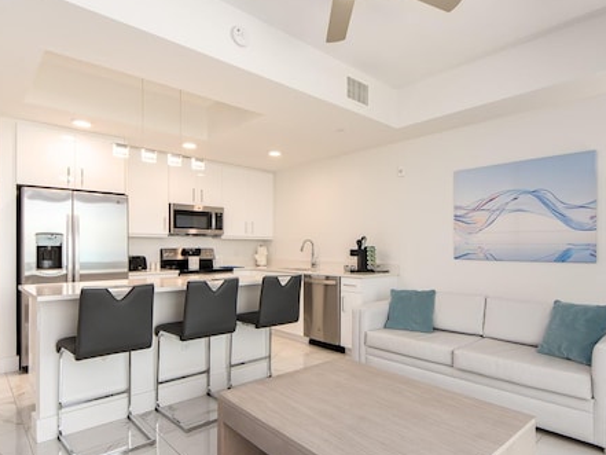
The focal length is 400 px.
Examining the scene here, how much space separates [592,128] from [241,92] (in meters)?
2.90

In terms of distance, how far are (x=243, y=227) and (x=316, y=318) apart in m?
2.06

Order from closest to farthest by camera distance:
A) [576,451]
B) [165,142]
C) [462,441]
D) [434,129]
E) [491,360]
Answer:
[462,441], [576,451], [491,360], [434,129], [165,142]

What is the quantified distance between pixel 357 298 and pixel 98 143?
3.32m

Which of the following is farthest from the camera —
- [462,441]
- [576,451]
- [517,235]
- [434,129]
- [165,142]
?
[165,142]

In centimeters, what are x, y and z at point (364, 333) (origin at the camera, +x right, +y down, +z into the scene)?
(62, 103, 382)

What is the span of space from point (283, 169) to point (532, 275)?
13.5 feet

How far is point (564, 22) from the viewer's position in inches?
103

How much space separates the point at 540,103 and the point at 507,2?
1.10m

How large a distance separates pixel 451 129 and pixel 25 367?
4.91 m

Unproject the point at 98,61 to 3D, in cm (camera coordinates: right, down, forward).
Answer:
(-134, -111, 283)

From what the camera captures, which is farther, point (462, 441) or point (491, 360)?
point (491, 360)

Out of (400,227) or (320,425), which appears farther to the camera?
(400,227)

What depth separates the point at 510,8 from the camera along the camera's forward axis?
2524mm

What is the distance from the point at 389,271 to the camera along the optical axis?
468 cm

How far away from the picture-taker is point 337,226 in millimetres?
5424

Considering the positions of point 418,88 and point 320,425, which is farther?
point 418,88

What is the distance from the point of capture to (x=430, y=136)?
4.24m

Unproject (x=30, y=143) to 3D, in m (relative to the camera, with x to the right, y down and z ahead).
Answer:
(-2.64, -0.83, 4.29)

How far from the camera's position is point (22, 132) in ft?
13.9

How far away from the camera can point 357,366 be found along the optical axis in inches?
104

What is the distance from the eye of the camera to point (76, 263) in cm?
444

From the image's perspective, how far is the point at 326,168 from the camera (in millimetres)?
5607
